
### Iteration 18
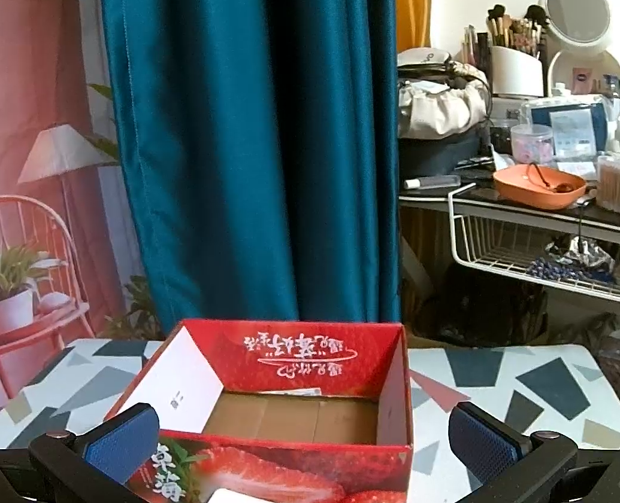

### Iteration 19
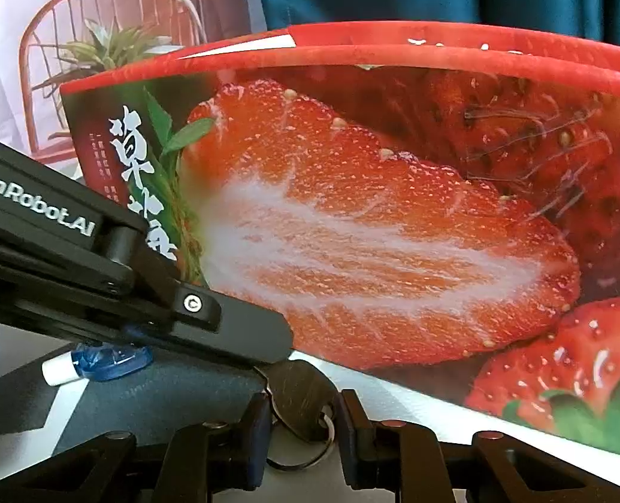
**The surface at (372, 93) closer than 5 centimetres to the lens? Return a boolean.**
false

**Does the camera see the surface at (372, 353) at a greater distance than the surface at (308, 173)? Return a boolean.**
true

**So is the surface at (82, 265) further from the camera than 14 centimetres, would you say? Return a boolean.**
false

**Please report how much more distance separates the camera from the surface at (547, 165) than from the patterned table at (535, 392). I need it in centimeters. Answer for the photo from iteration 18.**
Roughly 14.4 centimetres.

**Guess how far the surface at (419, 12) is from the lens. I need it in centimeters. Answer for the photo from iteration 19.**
The camera is 40.6 centimetres from the surface at (419, 12).

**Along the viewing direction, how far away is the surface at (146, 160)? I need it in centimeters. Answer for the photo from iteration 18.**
Approximately 62.3 centimetres.

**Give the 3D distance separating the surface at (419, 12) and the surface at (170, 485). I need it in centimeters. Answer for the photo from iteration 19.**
My estimate is 46.7 centimetres.

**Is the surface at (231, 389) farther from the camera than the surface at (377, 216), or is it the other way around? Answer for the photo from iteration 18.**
It would be the surface at (377, 216).

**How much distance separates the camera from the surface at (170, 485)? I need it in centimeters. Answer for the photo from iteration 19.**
Close to 6.4 centimetres.

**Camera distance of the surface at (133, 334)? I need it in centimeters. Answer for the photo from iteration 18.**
Approximately 122.4 centimetres.

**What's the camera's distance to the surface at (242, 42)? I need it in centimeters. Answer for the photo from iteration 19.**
It's about 31.6 centimetres away.

